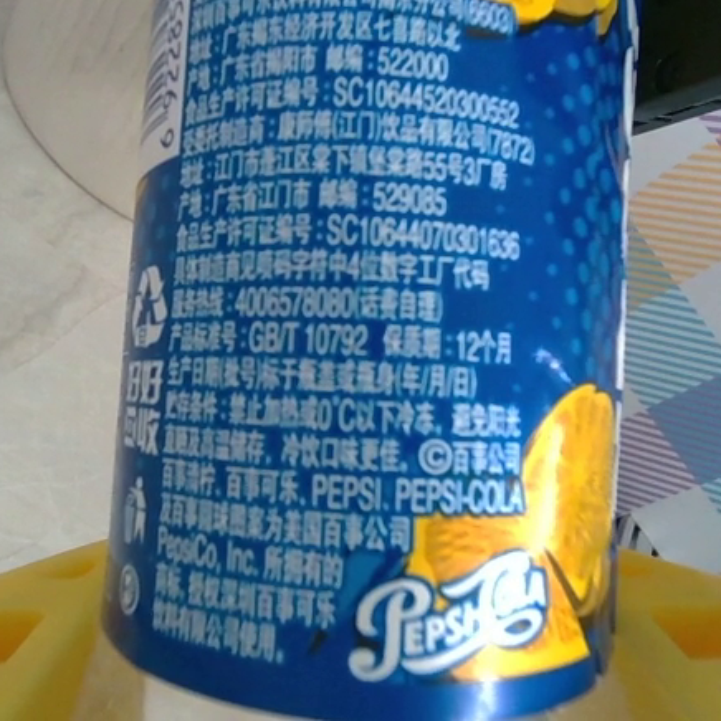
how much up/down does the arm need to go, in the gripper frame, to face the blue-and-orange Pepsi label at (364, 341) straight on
That's 1.8 inches up, gripper frame.
